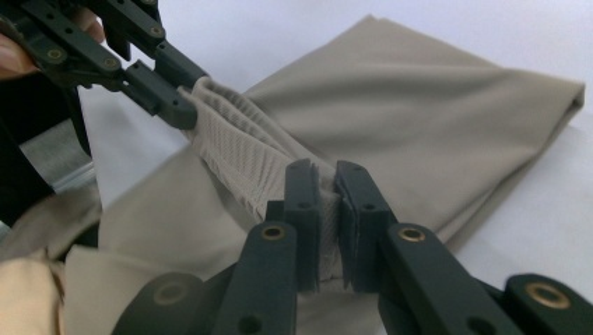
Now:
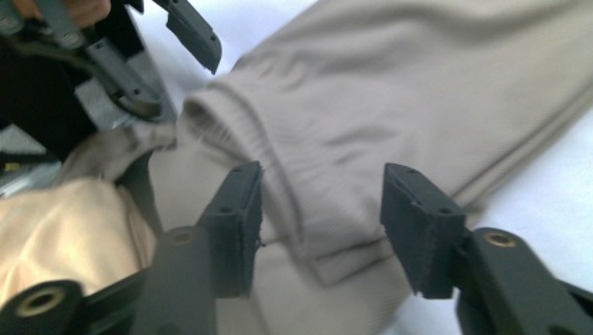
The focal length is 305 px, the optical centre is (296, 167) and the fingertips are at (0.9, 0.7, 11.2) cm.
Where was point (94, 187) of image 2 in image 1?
[27, 270]
